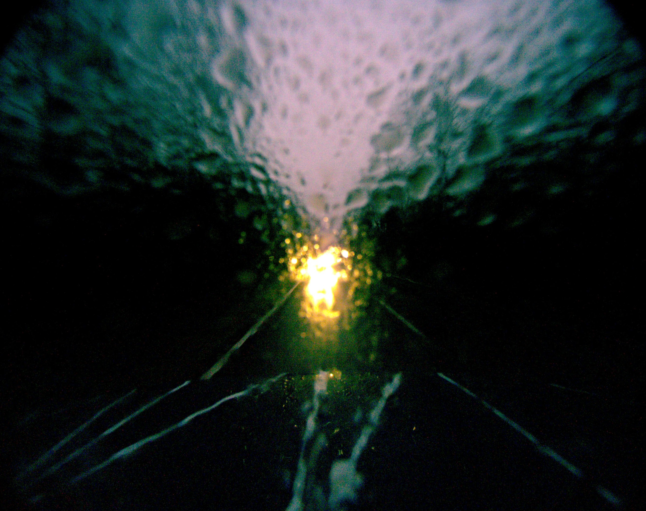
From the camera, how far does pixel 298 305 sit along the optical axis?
769 centimetres

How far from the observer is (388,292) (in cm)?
1007

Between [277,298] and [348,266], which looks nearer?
[277,298]

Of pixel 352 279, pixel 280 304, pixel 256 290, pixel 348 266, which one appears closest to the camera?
pixel 280 304

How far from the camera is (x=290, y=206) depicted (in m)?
59.6

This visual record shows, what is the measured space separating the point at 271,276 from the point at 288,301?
510 inches

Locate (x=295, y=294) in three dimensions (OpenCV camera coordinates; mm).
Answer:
(-1288, 1597, 10056)

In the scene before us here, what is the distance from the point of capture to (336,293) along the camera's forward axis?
9.95 m

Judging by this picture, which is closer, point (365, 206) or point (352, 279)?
point (352, 279)

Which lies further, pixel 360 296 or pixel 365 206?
pixel 365 206

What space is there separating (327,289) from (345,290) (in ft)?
2.91

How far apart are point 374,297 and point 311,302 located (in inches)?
99.9

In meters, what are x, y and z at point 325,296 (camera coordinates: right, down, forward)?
(0.07, 1.58, 9.32)

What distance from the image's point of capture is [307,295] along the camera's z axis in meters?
9.72

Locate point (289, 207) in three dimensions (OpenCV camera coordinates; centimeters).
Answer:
(-948, -1364, 6178)

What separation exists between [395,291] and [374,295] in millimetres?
1797

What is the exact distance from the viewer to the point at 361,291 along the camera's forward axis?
10246mm

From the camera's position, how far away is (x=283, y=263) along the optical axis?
45447 millimetres

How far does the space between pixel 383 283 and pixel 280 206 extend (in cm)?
4538

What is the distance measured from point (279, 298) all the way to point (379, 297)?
13.3 feet

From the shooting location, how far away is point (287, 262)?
5031cm

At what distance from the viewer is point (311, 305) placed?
759cm

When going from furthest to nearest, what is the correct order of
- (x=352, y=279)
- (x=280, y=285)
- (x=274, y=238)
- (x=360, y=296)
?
(x=274, y=238), (x=352, y=279), (x=280, y=285), (x=360, y=296)
